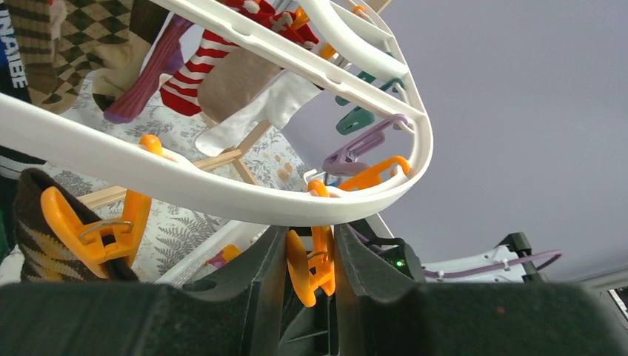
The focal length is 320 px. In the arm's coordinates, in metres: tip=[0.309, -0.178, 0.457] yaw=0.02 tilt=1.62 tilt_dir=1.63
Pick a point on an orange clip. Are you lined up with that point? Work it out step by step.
Orange clip: pixel (300, 276)
Going straight down, the gripper lands at: (310, 221)
Error right in the image ≈ -0.001 m
Error up in the image ≈ -0.026 m
Image right, in the arm's axes = (cos(yaw), sin(yaw)) = (cos(0.02), sin(0.02)) = (1.000, 0.020)
Image up, in the arm's axes = (-sin(yaw), cos(yaw)) = (-0.020, 1.000)
Move = error right × image right + error up × image up = -0.001 × (1.000, 0.020) + (-0.026) × (-0.020, 1.000) = (0.000, -0.026) m
New position = tip + move = (0.309, -0.178) + (0.000, -0.026) = (0.309, -0.204) m
Length of the move = √(0.000² + (-0.026)²) = 0.026 m
Lined up (within 0.02 m)? 0.026 ≥ 0.02, so no
